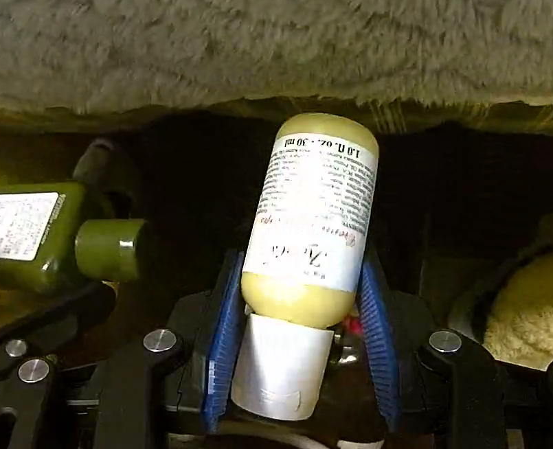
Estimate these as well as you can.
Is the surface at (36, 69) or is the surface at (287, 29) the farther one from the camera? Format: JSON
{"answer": "surface at (36, 69)"}
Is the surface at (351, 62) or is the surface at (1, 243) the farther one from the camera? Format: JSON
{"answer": "surface at (1, 243)"}
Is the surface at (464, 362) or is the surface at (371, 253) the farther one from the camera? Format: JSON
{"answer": "surface at (371, 253)"}
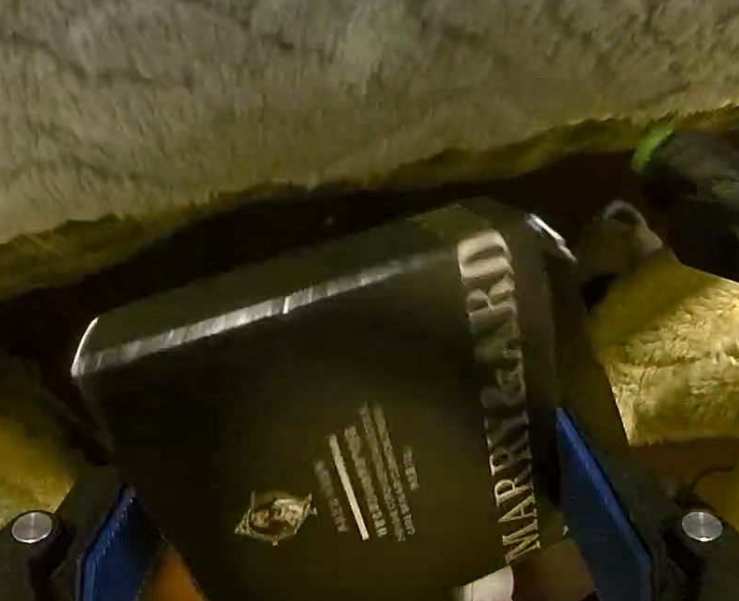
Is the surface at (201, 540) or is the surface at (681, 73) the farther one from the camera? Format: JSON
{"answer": "surface at (681, 73)"}
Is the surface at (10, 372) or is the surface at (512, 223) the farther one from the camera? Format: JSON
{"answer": "surface at (10, 372)"}
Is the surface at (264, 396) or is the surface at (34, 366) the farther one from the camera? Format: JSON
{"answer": "surface at (34, 366)"}
